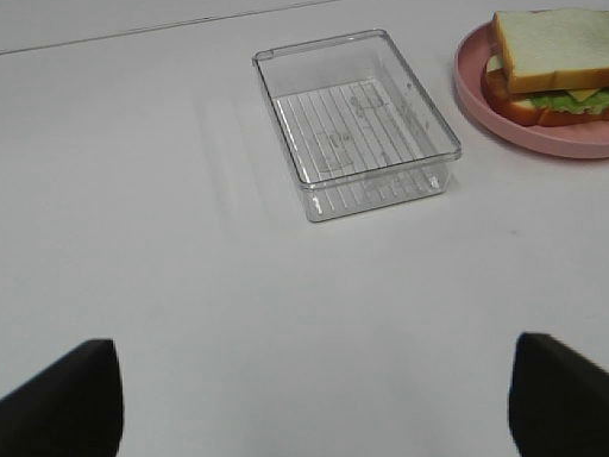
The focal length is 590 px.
hey which is further back, the spot at (x=410, y=443) or the spot at (x=19, y=63)

The spot at (x=19, y=63).

Which lies at the greater depth: the spot at (x=526, y=48) or the spot at (x=418, y=264)?

The spot at (x=526, y=48).

Relative to the camera, is the spot at (x=353, y=96) nearer than the spot at (x=137, y=204)?

No.

Check: the spot at (x=346, y=31) nearer than 1000 mm to camera?

Yes.

How far is the spot at (x=19, y=63) located from the spot at (x=418, y=264)?

489 mm.

